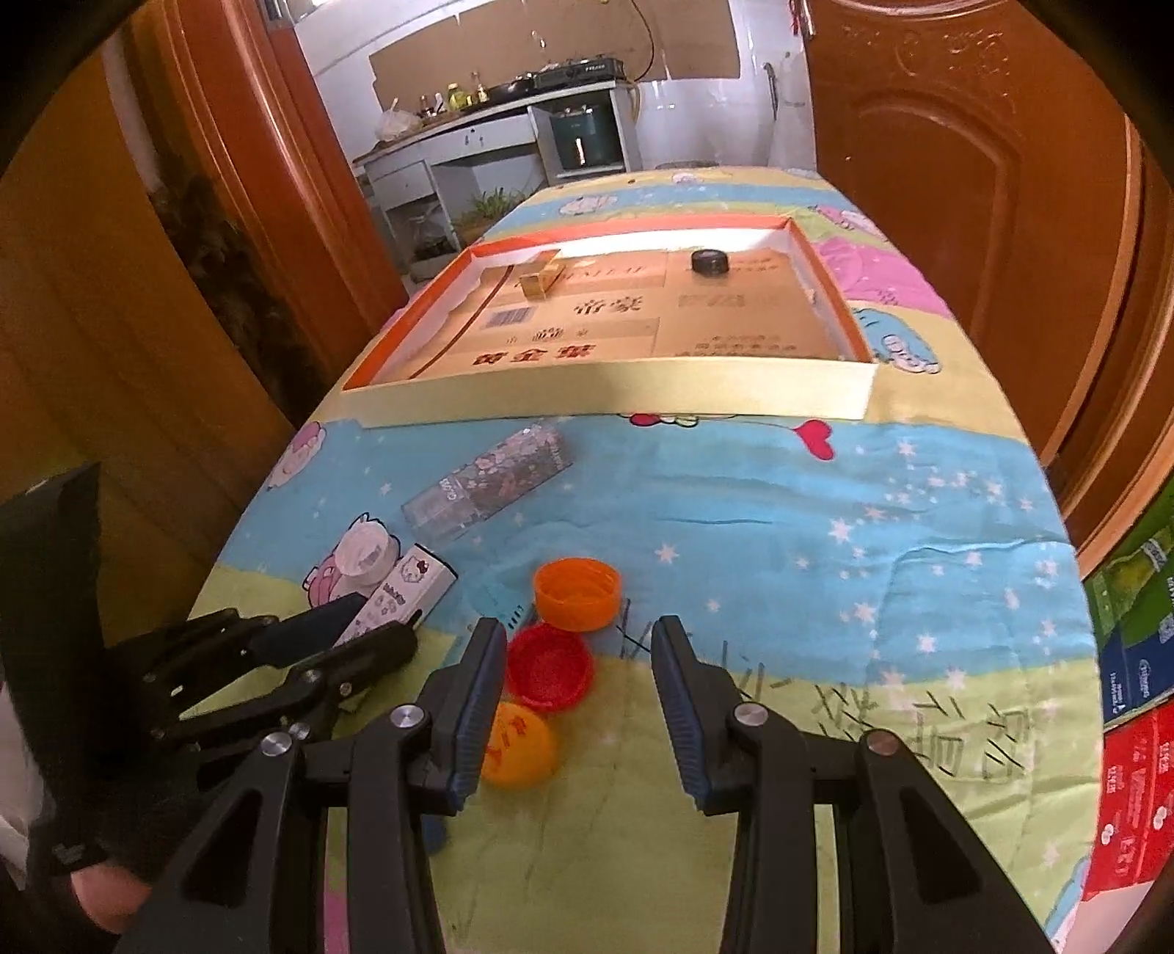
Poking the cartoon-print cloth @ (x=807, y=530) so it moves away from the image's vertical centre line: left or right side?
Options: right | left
left
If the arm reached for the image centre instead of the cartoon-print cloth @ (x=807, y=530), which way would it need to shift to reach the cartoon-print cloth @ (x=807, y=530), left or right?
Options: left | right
right
